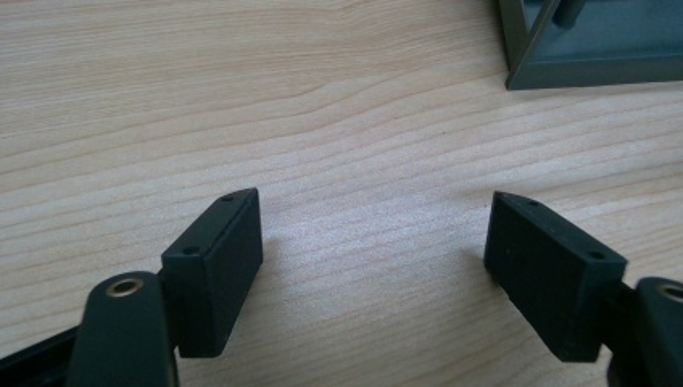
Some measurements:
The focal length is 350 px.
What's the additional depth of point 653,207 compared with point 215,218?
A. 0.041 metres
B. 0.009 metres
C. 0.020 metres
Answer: A
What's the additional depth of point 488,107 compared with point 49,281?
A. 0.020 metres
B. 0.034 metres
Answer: B
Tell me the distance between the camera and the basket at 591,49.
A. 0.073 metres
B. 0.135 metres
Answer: B
